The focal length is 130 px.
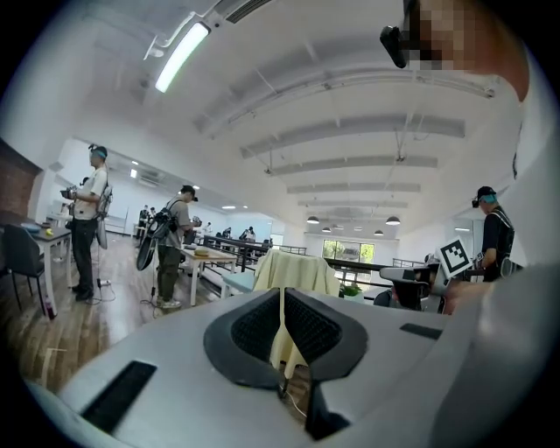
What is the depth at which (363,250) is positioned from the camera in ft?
19.231

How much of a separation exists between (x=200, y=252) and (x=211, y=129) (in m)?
2.780

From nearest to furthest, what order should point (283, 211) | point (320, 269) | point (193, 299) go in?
point (320, 269)
point (193, 299)
point (283, 211)

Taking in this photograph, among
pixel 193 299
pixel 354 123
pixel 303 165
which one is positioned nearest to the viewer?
pixel 193 299

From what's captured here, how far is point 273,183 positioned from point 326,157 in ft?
7.917

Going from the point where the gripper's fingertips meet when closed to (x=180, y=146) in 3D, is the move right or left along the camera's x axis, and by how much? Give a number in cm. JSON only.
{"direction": "left", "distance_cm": 236.5}

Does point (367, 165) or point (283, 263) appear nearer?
point (283, 263)

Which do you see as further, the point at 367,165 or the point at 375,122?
the point at 367,165

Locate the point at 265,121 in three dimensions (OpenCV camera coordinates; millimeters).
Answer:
(-385, -2345, 2568)

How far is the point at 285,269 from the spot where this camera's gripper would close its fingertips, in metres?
0.487

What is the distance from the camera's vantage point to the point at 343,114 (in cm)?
205.0

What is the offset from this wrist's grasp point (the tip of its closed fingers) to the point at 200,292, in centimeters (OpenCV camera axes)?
(-160.4, 130.2, 206.9)

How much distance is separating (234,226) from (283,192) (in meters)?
2.909

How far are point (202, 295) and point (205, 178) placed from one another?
8.917 ft

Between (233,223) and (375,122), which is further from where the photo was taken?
(233,223)

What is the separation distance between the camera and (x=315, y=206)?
260.52 inches

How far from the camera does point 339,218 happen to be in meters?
6.475

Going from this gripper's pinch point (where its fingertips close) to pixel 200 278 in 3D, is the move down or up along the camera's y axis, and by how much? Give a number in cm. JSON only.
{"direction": "down", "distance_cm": 133.3}

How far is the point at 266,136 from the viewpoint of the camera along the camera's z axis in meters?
3.106

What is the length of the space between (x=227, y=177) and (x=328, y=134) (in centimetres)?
289.4

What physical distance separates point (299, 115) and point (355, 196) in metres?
4.310

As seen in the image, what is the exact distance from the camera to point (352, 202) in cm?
572.5

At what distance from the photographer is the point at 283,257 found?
59.7 centimetres

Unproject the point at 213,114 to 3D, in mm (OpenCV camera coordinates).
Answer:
(-1521, -2437, 2245)

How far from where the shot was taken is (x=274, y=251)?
0.638m

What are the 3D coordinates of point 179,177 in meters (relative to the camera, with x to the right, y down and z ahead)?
(-2.351, -1.067, 2.498)

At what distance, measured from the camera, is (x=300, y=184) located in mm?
5694
